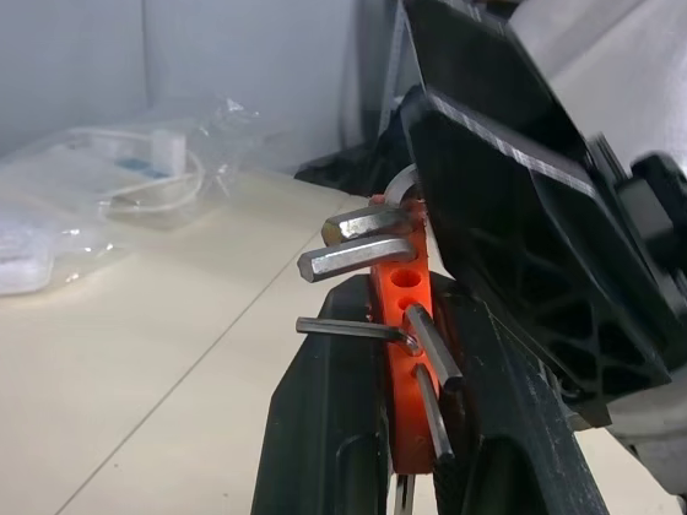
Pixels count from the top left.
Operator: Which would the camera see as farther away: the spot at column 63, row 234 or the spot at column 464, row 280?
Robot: spot at column 63, row 234
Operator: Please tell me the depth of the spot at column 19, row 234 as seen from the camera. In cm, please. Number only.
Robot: 39.3
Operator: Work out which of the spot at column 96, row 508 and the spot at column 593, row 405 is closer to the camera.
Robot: spot at column 593, row 405
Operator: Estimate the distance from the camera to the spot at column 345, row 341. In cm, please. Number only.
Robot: 7.0
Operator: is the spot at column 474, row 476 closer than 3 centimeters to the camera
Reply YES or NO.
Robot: NO
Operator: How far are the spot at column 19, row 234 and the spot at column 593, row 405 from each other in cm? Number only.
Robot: 43.5
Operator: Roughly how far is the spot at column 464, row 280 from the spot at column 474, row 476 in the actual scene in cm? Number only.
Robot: 3.2
